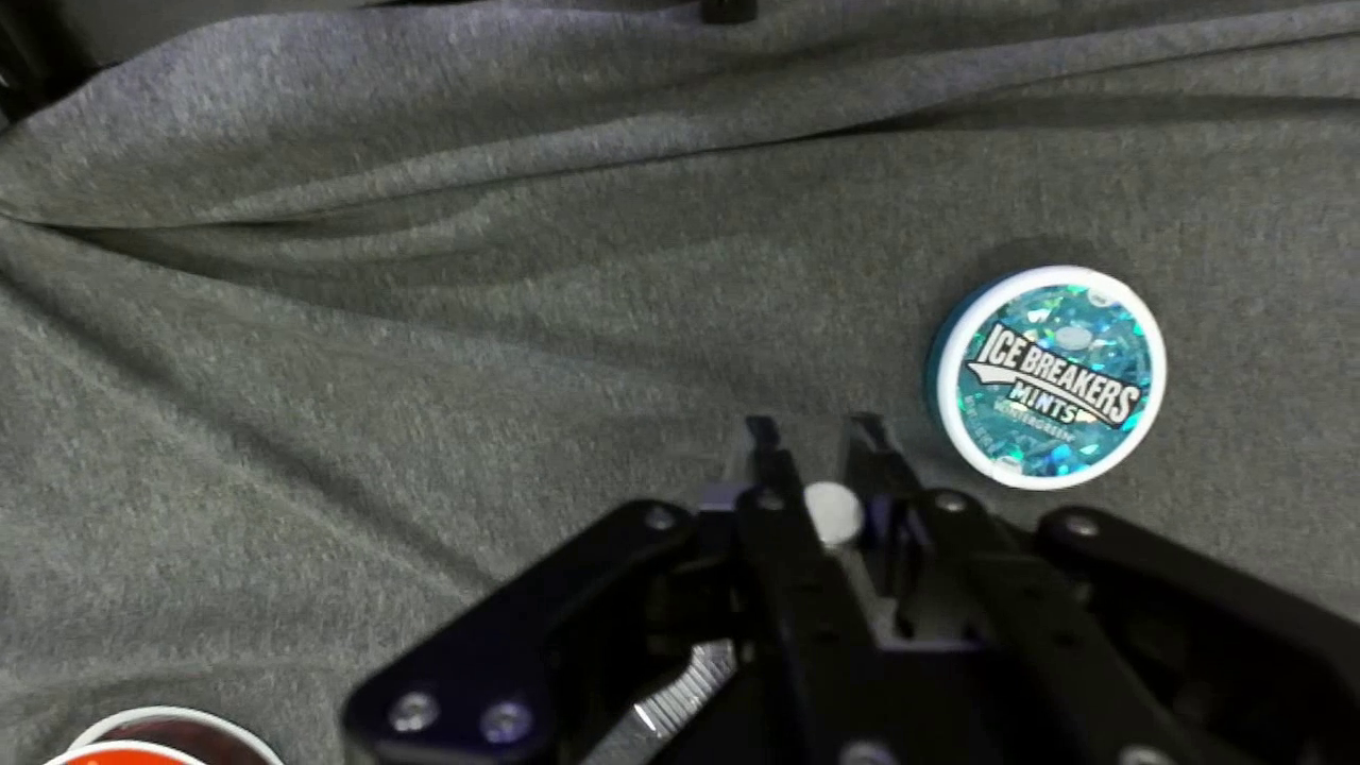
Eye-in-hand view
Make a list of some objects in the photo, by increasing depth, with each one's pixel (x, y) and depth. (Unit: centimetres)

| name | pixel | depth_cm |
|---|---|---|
| teal round mint container | [1048, 377] | 26.5 |
| gray cloth | [318, 332] | 27.0 |

